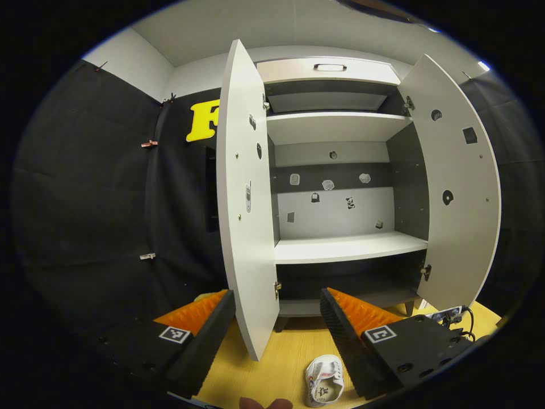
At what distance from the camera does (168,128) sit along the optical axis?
951mm

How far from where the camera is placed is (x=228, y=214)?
22.4 cm

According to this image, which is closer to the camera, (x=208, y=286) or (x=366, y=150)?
(x=366, y=150)

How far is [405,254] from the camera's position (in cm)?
51.1

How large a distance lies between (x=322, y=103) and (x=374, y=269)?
0.822 m

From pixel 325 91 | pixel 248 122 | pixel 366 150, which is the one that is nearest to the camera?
pixel 248 122

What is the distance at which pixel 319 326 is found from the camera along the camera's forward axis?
0.478 m

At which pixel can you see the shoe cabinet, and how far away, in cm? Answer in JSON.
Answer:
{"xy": [338, 250], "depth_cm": 49.1}

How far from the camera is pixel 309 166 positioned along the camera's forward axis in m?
0.704

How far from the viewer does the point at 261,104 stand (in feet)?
1.455

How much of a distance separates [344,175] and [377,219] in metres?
0.249

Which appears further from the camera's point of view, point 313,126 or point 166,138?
point 166,138

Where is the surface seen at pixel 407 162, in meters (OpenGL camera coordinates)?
(0.470, 0.168, -0.491)

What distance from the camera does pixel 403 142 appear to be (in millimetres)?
490

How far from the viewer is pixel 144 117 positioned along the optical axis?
816 mm

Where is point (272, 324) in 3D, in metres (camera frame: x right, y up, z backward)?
(-0.002, -0.346, -0.367)

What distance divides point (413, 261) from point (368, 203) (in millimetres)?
319

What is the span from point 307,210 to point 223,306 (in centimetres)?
61.6
